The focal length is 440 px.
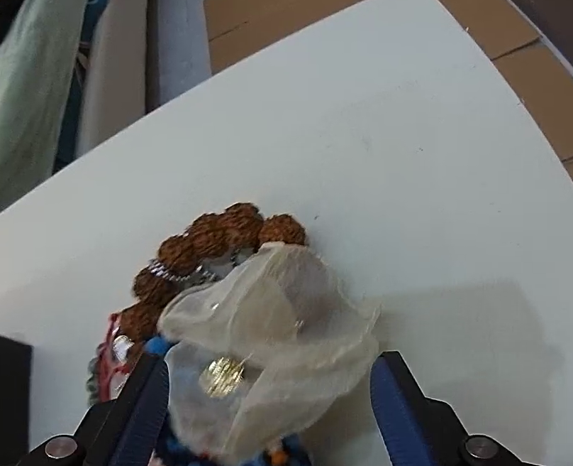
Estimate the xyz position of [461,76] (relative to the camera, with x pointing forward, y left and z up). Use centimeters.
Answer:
(18.1, -8.1, 7.2)

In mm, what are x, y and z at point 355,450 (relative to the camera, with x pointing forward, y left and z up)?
(140, -25, -76)

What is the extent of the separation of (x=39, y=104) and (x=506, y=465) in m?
0.649

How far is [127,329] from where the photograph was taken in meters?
0.170

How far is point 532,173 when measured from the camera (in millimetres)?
150

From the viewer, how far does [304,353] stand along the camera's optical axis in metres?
0.132

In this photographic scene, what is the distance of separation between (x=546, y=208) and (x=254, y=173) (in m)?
0.132

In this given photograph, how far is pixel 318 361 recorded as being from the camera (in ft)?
0.421

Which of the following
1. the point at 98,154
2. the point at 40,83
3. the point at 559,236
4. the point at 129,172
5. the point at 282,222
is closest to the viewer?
the point at 559,236

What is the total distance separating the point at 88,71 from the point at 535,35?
33.21 inches

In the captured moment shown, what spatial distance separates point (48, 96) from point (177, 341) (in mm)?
564

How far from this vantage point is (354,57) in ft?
0.700

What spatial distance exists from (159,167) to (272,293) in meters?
0.137

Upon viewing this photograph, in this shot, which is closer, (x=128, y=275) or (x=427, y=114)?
(x=427, y=114)

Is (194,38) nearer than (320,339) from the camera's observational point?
No

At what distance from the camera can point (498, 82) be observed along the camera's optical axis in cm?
17.1

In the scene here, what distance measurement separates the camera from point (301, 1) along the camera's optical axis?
0.977m

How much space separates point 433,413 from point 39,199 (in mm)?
305

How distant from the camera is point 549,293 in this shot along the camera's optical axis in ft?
0.430

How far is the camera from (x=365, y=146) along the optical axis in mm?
189

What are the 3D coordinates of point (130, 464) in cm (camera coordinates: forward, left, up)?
(7.6, 3.1, -4.7)

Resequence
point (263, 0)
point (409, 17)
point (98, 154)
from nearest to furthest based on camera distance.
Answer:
point (409, 17)
point (98, 154)
point (263, 0)
